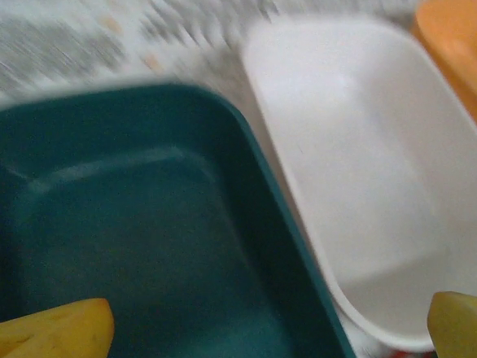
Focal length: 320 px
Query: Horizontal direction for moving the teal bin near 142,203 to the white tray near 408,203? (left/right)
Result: right
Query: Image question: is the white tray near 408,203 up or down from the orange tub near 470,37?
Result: down
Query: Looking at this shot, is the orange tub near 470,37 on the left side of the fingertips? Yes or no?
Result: No.
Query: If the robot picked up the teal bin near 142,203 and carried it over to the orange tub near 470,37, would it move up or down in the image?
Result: up
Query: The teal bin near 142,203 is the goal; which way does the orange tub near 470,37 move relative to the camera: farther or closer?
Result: closer
